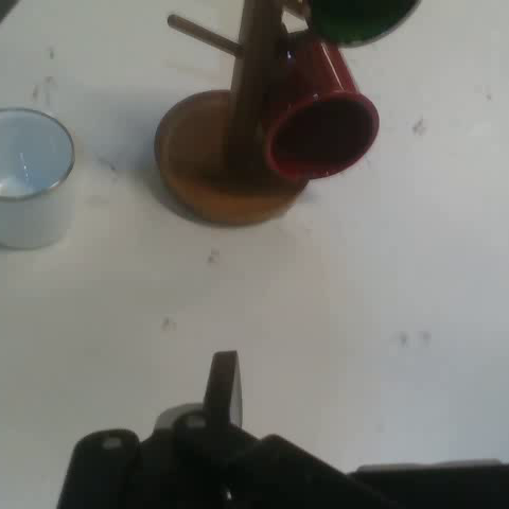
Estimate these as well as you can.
Q: What's the red mug at (321, 124)'s width? A rough figure will do.
A: 9 centimetres
Q: Tell me the distance between the camera and the white mug at (13, 156). A rough figure will do.
A: 53 centimetres
